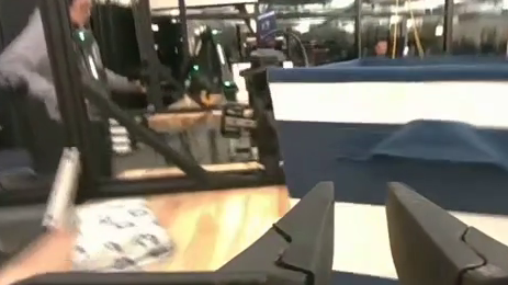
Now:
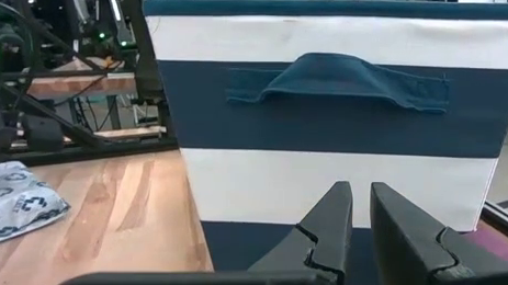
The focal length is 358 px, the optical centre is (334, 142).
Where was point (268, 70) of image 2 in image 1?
[377, 132]
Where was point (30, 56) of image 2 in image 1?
[153, 95]
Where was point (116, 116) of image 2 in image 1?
[215, 145]
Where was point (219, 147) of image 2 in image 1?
hidden
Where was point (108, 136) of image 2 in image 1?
[214, 170]
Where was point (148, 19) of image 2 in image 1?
[271, 85]
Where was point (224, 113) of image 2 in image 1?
[334, 169]
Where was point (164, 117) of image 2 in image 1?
[263, 157]
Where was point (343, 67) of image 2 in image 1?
[456, 132]
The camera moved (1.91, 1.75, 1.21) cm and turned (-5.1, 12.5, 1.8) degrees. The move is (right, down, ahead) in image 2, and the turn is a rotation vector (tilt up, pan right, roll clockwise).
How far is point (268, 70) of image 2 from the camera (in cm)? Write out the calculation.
In image 1: (377, 132)
Lens distortion: small
Without the rotation = (377, 132) rotated by (5.1, -12.5, -1.8) degrees = (298, 100)
Shift in x = 298 - 268 = 30 px
Pixels from centre = 298 - 334 = -36 px
Depth = (focal length * move right - pixels from centre * move ahead) / shift = (358 * 1.91 - (-36) * 1.21) / 30 = (683.78 - (-43.56)) / 30 = 727.34 / 30 = 24.2 cm
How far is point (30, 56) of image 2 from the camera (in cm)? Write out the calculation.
In image 1: (153, 95)
Lens distortion: small
Without the rotation = (153, 95) rotated by (5.1, -12.5, -1.8) degrees = (34, 60)
Shift in x = 34 - 30 = 4 px, too small to triangulate
Estimated depth ~ 166.1 cm
